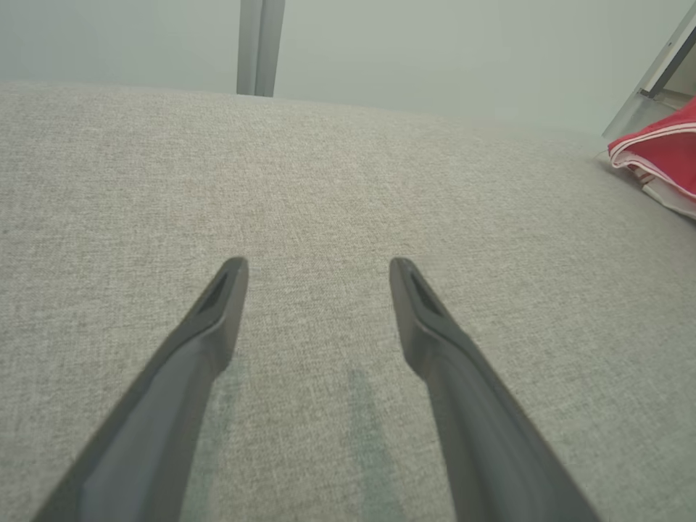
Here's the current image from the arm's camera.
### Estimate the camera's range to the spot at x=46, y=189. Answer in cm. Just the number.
15.4

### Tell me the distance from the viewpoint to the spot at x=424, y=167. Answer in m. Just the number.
0.269

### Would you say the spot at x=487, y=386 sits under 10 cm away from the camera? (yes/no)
Yes.

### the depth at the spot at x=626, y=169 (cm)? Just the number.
41.4

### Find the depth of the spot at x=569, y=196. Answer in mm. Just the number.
301

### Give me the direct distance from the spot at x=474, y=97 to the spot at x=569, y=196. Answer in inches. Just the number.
23.0

